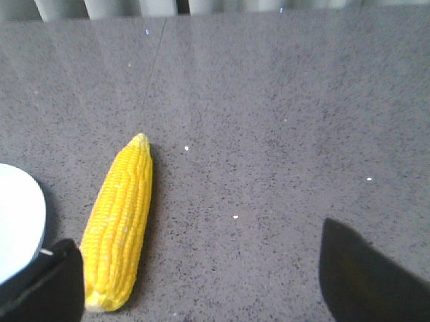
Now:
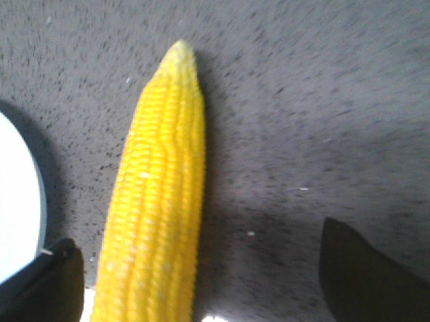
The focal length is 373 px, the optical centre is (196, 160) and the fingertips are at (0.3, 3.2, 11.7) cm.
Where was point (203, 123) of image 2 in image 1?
[151, 170]
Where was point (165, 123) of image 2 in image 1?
[130, 164]
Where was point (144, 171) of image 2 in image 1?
[116, 184]
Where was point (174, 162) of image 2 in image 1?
[134, 181]
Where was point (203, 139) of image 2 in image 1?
[151, 177]
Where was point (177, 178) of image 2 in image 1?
[135, 189]
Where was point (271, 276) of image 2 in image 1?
[189, 256]
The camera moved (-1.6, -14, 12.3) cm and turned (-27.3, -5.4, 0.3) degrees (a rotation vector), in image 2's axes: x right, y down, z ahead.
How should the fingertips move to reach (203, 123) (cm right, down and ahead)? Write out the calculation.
Same point in image 1: (151, 170)
Lens distortion: small
With the camera's turn undone = (151, 170) rotated by (27.3, 5.4, -0.3) degrees = (184, -19)
Shift in y = -19 − 123 = -142 px
Pixels from centre = -19 − 160 = -179 px
Depth = (focal length × move down − pixels from centre × move ahead) / shift = (373 × (-14) − (-179) × 12.3) / (-142) = (-5222 − (-2201.7)) / (-142) = -3020.3 / (-142) = 21.3 cm
Right of the camera = (x − centre x) × depth / focal length = (203 − 196) × 21.3 / 373 = 0.4 cm
Down from the camera = (y − centre y) × depth / focal length = (123 − 160) × 21.3 / 373 = -2.1 cm
From the fingertips = (right, down, depth) − fingertips = (0.4, -2.1, 21.3) − (0.3, 3.2, 11.7) = (0.1, -5.3, 9.6) cm
Between the fingers? no
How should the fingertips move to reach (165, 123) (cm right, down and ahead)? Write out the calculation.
Same point in image 1: (130, 164)
Lens distortion: small
With the camera's turn undone = (130, 164) rotated by (27.3, 5.4, -0.3) degrees = (160, -26)
Shift in y = -26 − 123 = -149 px
Pixels from centre = -26 − 160 = -186 px
Depth = (focal length × move down − pixels from centre × move ahead) / shift = (373 × (-14) − (-186) × 12.3) / (-149) = (-5222 − (-2287.8)) / (-149) = -2934.2 / (-149) = 19.7 cm
Right of the camera = (x − centre x) × depth / focal length = (165 − 196) × 19.7 / 373 = -1.6 cm
Down from the camera = (y − centre y) × depth / focal length = (123 − 160) × 19.7 / 373 = -2.0 cm
From the fingertips = (right, down, depth) − fingertips = (-1.6, -2.0, 19.7) − (0.3, 3.2, 11.7) = (-1.9, -5.2, 8.0) cm
Between the fingers? no
